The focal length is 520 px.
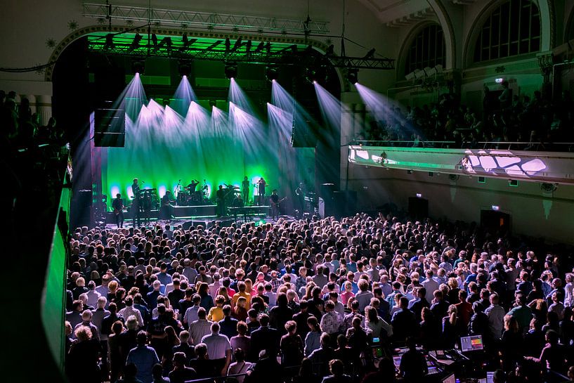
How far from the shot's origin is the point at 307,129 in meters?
22.2

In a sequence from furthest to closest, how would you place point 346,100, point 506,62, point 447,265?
1. point 346,100
2. point 506,62
3. point 447,265

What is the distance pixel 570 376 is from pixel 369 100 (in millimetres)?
20386

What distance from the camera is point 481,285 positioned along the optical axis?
31.3 feet

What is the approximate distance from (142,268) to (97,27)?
13.3m

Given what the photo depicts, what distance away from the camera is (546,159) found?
13031 mm

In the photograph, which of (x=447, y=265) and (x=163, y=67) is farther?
(x=163, y=67)

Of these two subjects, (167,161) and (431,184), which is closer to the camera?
(431,184)

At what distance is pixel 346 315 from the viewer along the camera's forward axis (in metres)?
7.52

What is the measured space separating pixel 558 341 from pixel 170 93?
2093 centimetres

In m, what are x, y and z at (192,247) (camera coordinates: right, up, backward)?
(-2.07, -1.23, -11.33)

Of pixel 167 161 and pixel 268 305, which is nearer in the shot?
pixel 268 305

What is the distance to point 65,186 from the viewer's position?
765 centimetres

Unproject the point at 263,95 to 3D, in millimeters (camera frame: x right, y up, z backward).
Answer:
(-1161, 4822, -26031)

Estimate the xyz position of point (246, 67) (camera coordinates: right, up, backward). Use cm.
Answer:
(-202, 618, -2581)

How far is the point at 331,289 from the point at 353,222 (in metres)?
8.95

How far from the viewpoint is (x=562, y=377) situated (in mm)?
6184

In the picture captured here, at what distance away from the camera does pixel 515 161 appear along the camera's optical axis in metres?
14.0

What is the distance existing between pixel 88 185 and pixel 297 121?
29.2 ft

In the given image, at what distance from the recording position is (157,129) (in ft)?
85.6

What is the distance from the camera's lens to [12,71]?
19766 millimetres

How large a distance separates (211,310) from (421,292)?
3225 millimetres

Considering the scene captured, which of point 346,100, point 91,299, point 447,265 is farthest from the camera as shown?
point 346,100
